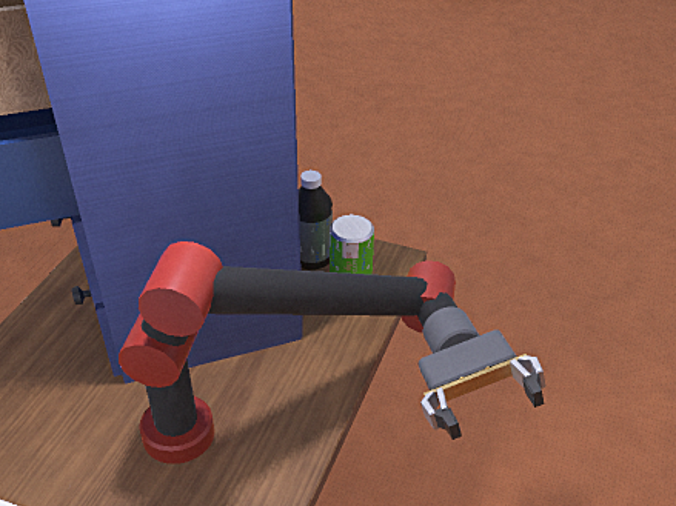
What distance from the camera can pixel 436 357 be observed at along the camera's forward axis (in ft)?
3.280

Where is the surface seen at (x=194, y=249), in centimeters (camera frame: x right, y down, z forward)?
(-15.3, -0.3, 87.3)

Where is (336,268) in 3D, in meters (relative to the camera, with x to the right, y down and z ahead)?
(-0.002, 0.023, 1.216)

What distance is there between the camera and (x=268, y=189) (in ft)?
3.281

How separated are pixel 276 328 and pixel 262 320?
0.095 ft

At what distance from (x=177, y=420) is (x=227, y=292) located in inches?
8.36

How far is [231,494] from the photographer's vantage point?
986 millimetres

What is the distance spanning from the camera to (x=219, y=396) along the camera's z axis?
43.53 inches

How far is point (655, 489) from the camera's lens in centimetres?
177.7

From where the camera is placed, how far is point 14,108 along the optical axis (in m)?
0.845

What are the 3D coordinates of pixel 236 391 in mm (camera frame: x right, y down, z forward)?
(-140, 191, 1112)

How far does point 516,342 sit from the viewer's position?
2.126 metres

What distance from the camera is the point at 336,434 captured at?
105.7cm

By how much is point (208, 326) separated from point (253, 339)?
0.075 metres

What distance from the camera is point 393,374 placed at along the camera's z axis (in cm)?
203.7
